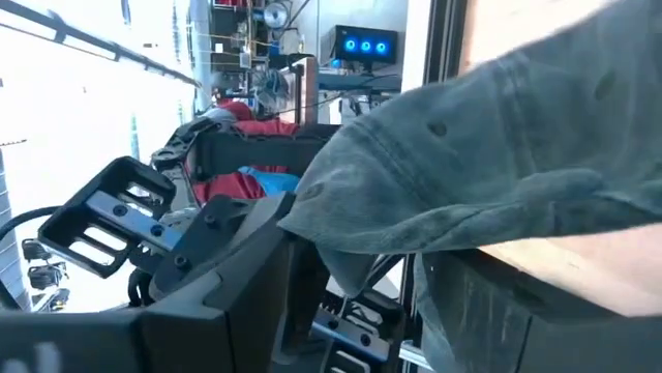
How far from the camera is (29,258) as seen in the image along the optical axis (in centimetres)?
185.6

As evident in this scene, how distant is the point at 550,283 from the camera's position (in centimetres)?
39.0

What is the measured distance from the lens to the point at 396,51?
2612 millimetres

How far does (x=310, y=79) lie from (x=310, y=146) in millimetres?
1329

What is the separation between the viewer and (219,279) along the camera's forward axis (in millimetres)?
67

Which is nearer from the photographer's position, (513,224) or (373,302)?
(513,224)

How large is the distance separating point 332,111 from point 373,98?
0.89 m

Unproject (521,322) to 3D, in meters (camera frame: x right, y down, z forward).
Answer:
(0.037, 0.026, 0.063)

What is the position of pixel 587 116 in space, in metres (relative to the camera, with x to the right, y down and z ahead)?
(0.075, -0.020, 0.096)

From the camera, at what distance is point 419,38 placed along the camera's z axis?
63.2cm

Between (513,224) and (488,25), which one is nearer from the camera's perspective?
(513,224)

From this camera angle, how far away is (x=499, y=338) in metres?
0.07

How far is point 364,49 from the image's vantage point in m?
2.54

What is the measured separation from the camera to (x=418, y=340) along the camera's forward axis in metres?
0.66

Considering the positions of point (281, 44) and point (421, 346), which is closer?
point (421, 346)

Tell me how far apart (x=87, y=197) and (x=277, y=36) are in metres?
5.42

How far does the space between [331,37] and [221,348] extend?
2743mm
